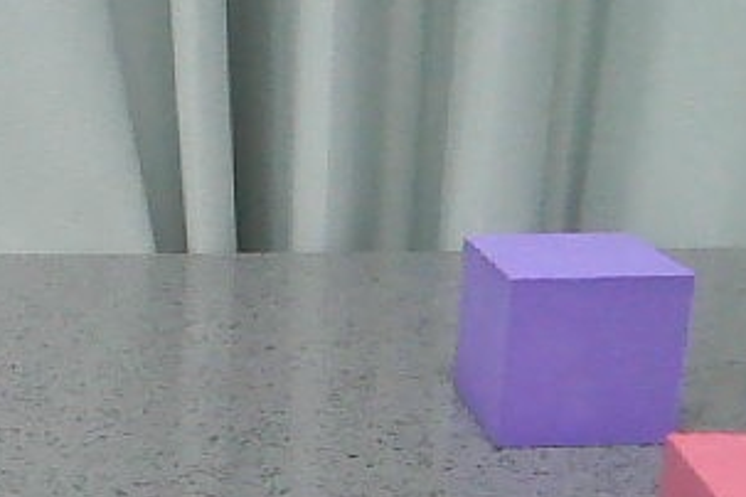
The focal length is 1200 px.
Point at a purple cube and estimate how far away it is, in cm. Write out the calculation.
Location: (574, 316)
Edges: (459, 339), (685, 339)
Span in the image = 685 − 459 = 226 px
Actual span ≈ 8.0 cm
Distance = focal length × actual span / span in the image = 1200 × 8.0 / 226 = 42.5 cm
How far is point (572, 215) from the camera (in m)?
0.697
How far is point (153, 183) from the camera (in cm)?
66.6
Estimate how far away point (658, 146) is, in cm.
66.4
